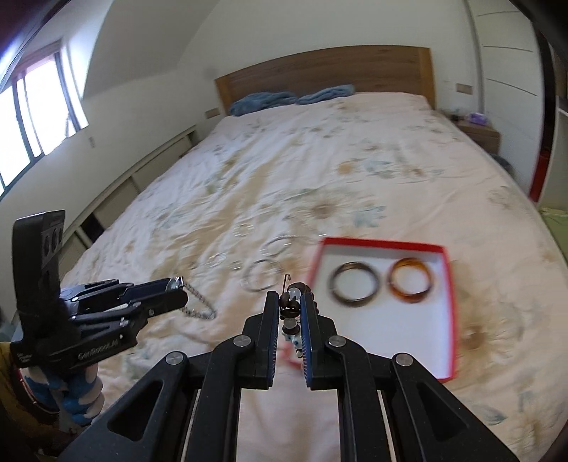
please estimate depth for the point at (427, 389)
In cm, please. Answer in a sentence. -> Its depth is about 4.6 cm.
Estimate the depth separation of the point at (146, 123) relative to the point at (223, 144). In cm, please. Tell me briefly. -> 22.9 cm.
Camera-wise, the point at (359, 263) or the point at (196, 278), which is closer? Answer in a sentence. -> Pretty sure it's the point at (359, 263).
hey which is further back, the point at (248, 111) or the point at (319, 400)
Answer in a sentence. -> I think the point at (248, 111).
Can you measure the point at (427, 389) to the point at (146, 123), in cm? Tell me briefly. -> Roughly 212.9 cm in a straight line.
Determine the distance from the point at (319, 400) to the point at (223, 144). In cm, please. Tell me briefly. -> Around 128.7 cm.
